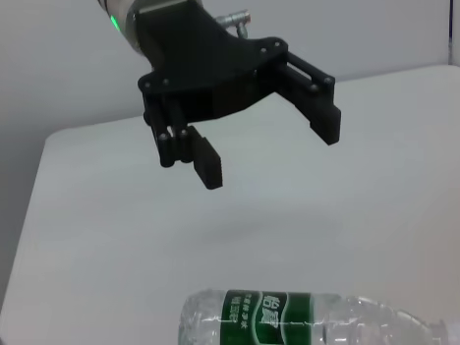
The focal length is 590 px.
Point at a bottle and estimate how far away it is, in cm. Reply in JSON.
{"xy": [316, 319], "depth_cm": 35.7}
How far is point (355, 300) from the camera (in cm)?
36.9
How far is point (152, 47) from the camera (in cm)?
36.7
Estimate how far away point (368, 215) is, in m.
0.549
